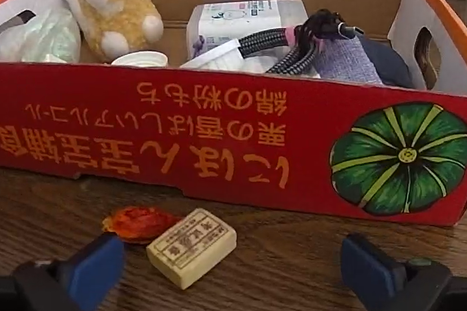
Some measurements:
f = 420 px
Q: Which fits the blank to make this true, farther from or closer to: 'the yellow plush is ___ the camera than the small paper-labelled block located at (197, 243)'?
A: farther from
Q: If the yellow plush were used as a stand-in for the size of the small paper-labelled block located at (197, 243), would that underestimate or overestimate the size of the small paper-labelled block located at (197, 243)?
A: overestimate
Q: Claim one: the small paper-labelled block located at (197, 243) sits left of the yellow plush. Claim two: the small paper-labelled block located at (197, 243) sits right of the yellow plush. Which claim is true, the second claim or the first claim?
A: the second claim
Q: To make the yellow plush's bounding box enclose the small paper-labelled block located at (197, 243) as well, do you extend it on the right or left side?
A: right
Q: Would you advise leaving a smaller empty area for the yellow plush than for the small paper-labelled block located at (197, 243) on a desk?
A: no
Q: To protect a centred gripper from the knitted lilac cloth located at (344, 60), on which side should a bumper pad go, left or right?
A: right
